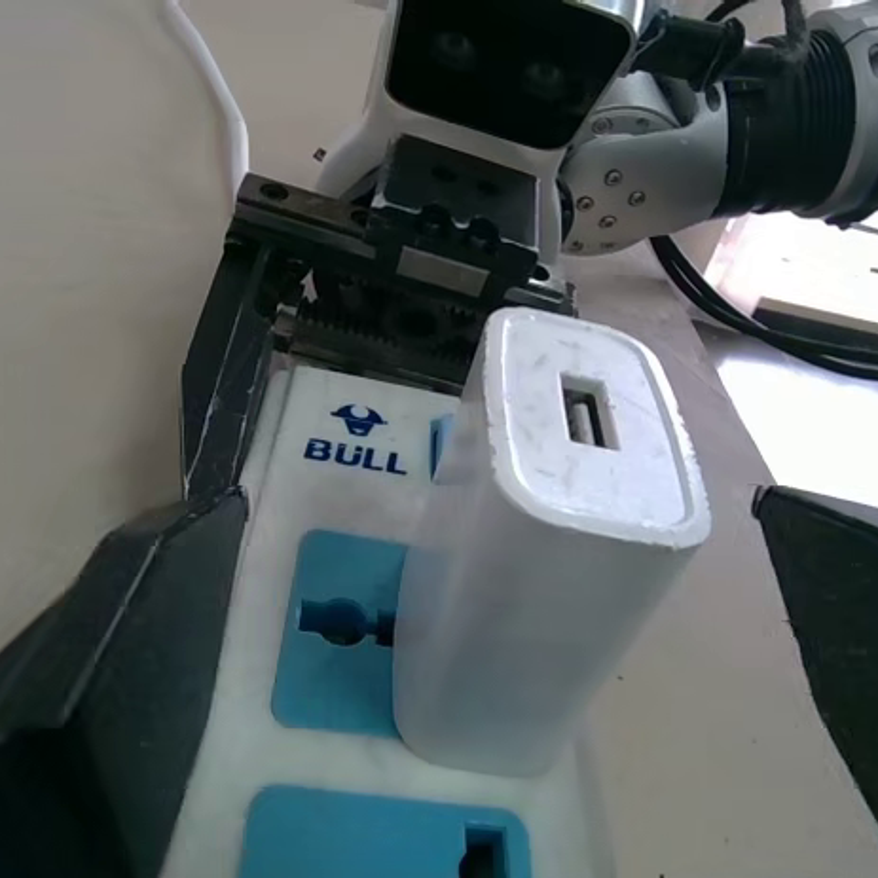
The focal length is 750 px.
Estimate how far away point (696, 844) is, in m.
0.132
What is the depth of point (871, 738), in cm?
7.7
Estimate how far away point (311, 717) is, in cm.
10.2
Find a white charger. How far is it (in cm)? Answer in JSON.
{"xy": [552, 530], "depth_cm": 7.9}
